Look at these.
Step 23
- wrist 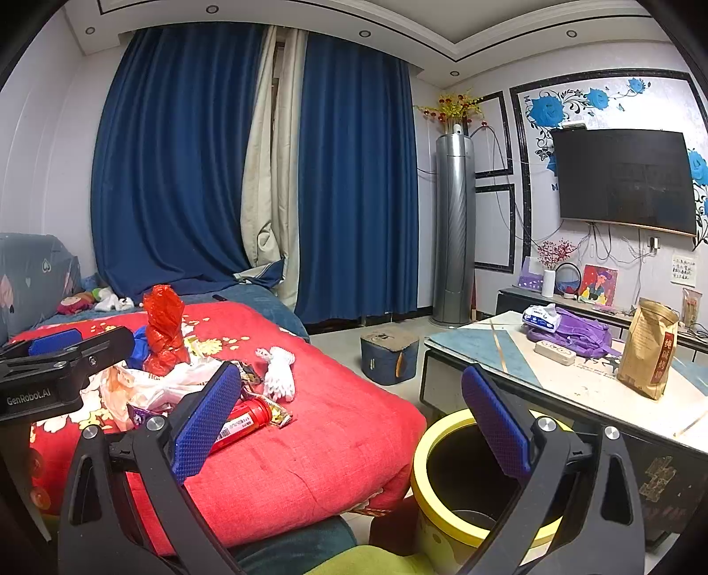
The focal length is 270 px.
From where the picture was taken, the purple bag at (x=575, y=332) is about 30 inches away.
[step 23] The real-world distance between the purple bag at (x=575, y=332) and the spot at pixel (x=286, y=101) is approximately 87 inches.
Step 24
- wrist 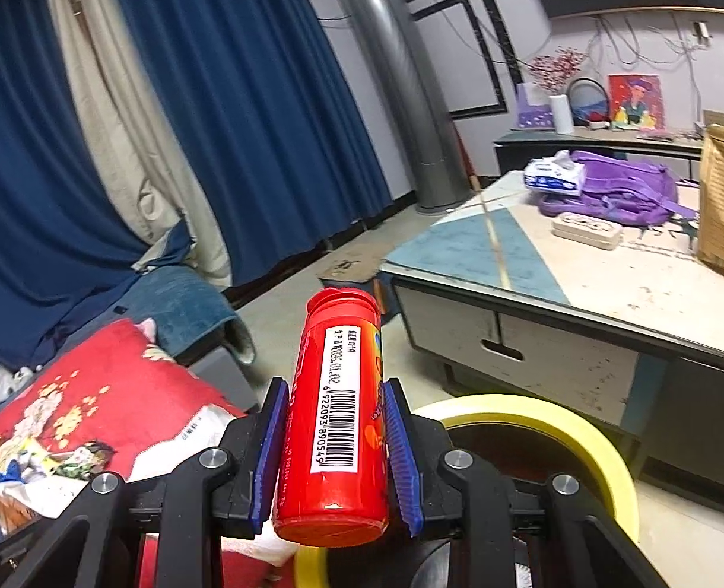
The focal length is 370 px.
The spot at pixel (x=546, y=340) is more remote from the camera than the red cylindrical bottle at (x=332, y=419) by 19 inches.
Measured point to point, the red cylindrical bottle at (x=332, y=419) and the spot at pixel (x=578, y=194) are 34 inches apart.
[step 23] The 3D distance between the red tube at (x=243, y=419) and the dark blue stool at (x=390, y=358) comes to 47 inches.
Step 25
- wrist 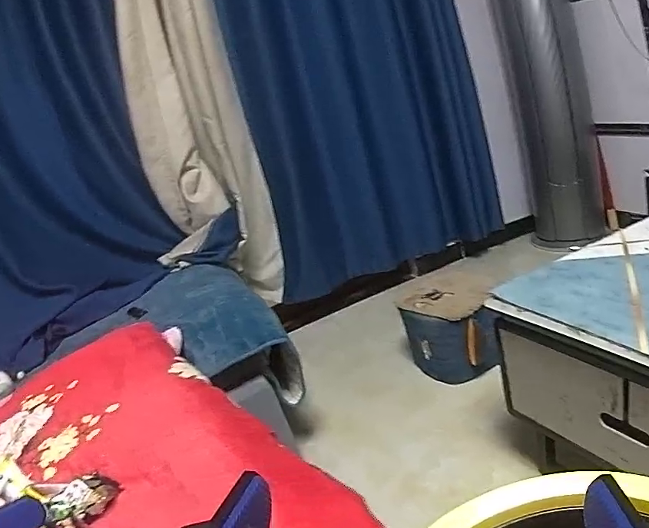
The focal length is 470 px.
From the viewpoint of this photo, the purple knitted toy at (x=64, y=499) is 13 inches away.
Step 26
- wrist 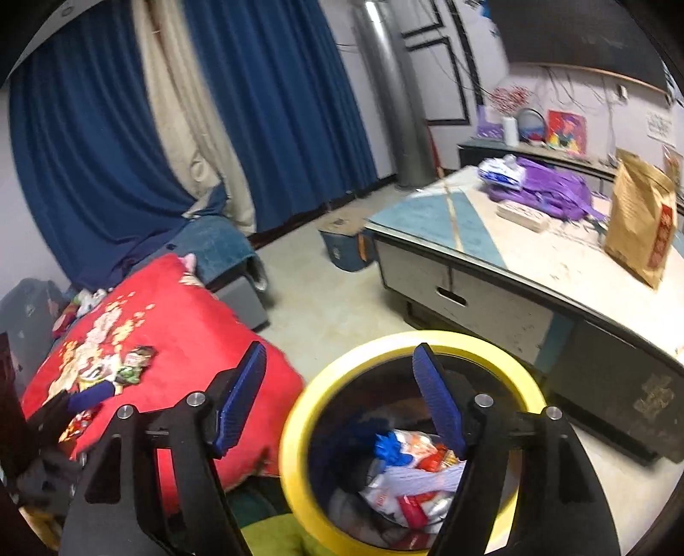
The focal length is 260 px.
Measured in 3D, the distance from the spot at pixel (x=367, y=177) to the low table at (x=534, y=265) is 75 inches.
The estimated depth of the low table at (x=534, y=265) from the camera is 17 inches.
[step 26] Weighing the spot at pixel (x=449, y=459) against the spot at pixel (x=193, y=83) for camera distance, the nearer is the spot at pixel (x=449, y=459).
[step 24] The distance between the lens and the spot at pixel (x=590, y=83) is 53 inches.
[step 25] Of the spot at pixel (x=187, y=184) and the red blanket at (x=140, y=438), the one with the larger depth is the spot at pixel (x=187, y=184).
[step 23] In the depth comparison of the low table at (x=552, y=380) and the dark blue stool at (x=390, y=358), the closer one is the low table.
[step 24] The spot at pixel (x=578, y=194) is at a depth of 29 inches.
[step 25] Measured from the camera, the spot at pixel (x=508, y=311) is 30 inches away.
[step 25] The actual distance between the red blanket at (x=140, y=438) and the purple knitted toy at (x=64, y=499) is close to 4 inches.
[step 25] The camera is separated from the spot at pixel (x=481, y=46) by 84 inches.
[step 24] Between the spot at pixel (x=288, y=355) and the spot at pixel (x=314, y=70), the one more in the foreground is the spot at pixel (x=288, y=355).
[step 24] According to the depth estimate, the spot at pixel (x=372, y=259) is 54 inches from the camera.
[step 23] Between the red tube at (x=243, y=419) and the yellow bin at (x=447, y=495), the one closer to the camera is the red tube.
